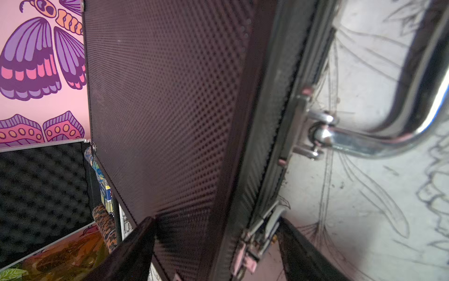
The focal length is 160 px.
> The gripper tips — how far from the latch at pixel (269, 224), in meters?
0.032 m
